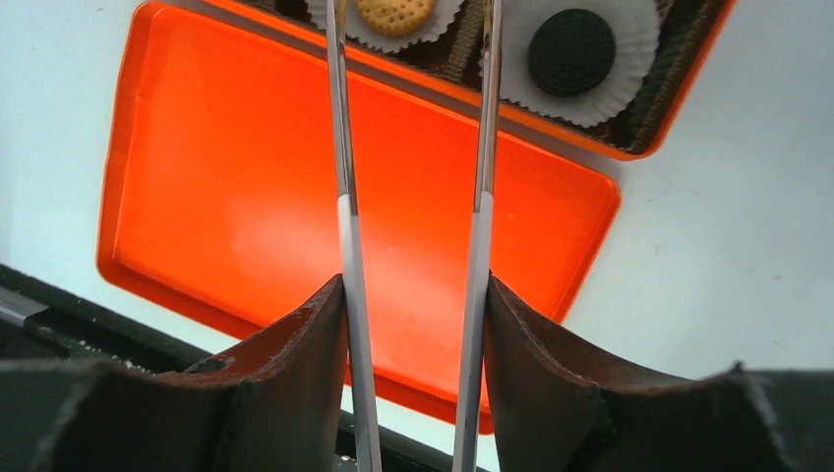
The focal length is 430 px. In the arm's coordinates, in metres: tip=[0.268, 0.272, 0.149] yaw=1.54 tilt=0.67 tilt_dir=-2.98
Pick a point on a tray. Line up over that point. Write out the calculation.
Tray: at (218, 236)
Spot straight below the gripper: (447, 214)
Gap right in the picture ≈ -0.165 m
Gap up in the picture ≈ -0.020 m
Picture right, in the arm's axes = (cos(yaw), sin(yaw)) = (cos(1.54), sin(1.54)) = (0.031, 1.000)
Picture up, in the arm's axes = (-sin(yaw), cos(yaw)) = (-1.000, 0.031)
Move = gap right × picture right + gap up × picture up = -0.165 × (0.031, 1.000) + (-0.020) × (-1.000, 0.031) = (0.015, -0.166) m
Target = tip + move = (0.268, 0.272) + (0.015, -0.166) = (0.283, 0.106) m
Distance to move = √(0.015² + (-0.166)²) = 0.167 m
Lined up before the move (within 0.02 m)? 0.167 ≥ 0.02, so no
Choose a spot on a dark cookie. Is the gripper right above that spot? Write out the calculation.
Dark cookie: at (571, 49)
Spot straight below the gripper: (447, 214)
Gap right in the picture ≈ 0.069 m
Gap up in the picture ≈ 0.097 m
Picture right, in the arm's axes = (cos(yaw), sin(yaw)) = (cos(1.54), sin(1.54)) = (0.031, 1.000)
Picture up, in the arm's axes = (-sin(yaw), cos(yaw)) = (-1.000, 0.031)
Move = gap right × picture right + gap up × picture up = 0.069 × (0.031, 1.000) + 0.097 × (-1.000, 0.031) = (-0.095, 0.072) m
Target = tip + move = (0.268, 0.272) + (-0.095, 0.072) = (0.173, 0.344) m
Distance to move = √((-0.095)² + 0.072²) = 0.119 m
Lined up (within 0.02 m)? 0.119 ≥ 0.02, so no
